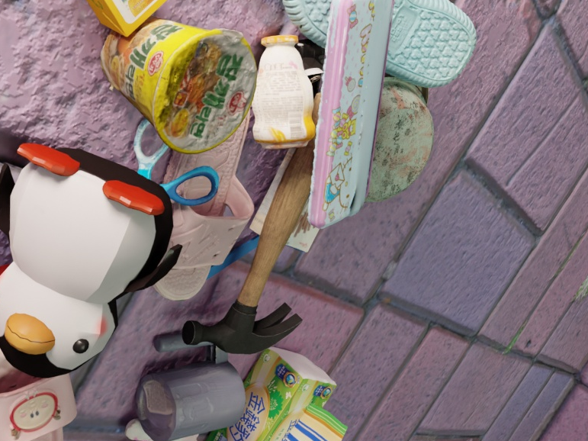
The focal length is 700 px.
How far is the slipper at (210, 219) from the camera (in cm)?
70.3
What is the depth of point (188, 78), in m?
0.514
